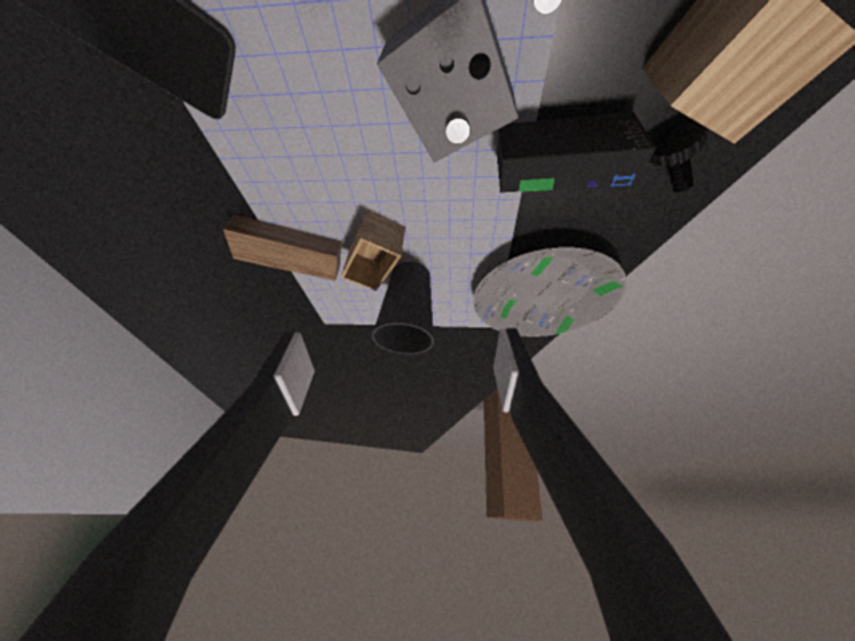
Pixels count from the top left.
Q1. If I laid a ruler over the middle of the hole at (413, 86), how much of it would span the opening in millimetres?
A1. 11 mm.

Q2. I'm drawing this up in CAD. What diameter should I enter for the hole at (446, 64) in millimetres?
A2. 10 mm.

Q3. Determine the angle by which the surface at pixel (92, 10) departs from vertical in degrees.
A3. 90°.

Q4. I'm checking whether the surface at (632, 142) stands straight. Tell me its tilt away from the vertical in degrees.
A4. 1°.

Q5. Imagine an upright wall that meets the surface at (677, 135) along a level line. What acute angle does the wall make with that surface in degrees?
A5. 0°.

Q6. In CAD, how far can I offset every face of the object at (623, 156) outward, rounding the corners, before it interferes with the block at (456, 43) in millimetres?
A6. 17 mm.

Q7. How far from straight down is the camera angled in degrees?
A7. 57°.

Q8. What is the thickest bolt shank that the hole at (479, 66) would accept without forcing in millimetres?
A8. 14 mm.

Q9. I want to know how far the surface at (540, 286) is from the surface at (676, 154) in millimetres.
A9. 209 mm.

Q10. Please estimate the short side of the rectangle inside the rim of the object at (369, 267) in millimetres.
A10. 41 mm.

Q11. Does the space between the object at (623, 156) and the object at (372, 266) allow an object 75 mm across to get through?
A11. Yes.

